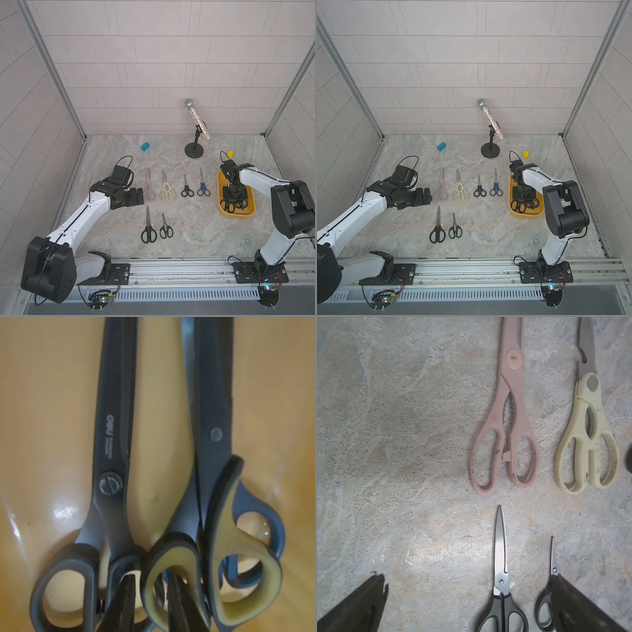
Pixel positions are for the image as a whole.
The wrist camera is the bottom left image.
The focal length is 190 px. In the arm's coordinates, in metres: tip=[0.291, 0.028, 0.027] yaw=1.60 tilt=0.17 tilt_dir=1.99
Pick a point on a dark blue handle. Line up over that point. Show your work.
Dark blue handle: pixel (266, 512)
Spot straight below the gripper: (155, 577)
Error right in the image ≈ 0.059 m
Error up in the image ≈ 0.028 m
Image right, in the arm's axes = (cos(yaw), sin(yaw)) = (cos(1.60), sin(1.60)) = (-0.029, 1.000)
Image up, in the arm's axes = (-sin(yaw), cos(yaw)) = (-1.000, -0.029)
Move = error right × image right + error up × image up = 0.059 × (-0.029, 1.000) + 0.028 × (-1.000, -0.029) = (-0.030, 0.058) m
New position = tip + move = (0.291, 0.028) + (-0.030, 0.058) = (0.261, 0.086) m
Length of the move = √((-0.030)² + 0.058²) = 0.065 m
Already lined up (within 0.02 m)? 0.065 ≥ 0.02, so no
